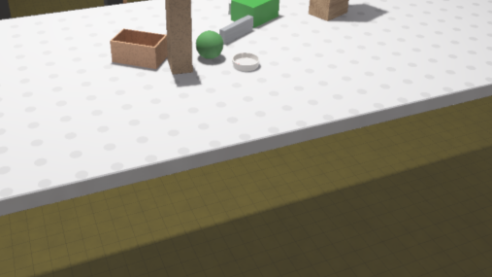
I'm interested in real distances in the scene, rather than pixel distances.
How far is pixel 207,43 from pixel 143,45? 12 centimeters
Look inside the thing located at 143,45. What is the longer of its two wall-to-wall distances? 9 centimeters
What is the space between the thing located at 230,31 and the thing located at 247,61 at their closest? 7 centimeters
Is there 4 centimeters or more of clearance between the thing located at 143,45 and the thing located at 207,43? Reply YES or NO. YES
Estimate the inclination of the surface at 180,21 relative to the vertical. 0 deg
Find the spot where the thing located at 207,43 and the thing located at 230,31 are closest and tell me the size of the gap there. 4 centimeters
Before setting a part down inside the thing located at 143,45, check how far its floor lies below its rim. 4 centimeters
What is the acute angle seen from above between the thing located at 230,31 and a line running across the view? 52 deg
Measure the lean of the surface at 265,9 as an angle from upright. 1 deg
